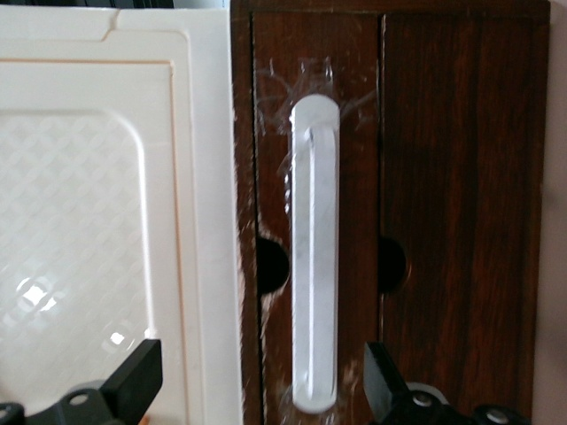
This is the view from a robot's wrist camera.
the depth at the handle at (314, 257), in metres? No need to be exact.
0.22 metres

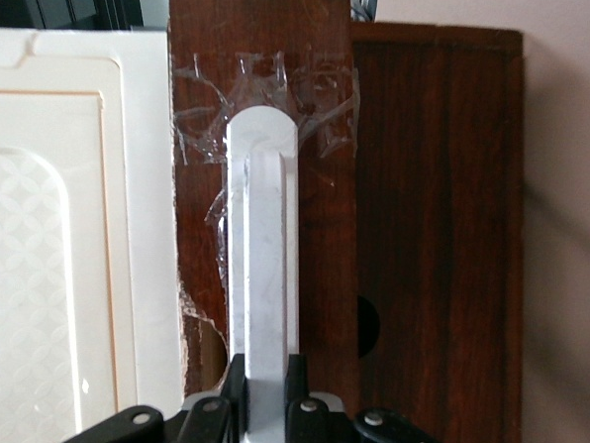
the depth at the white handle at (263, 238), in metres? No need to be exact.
0.13 metres

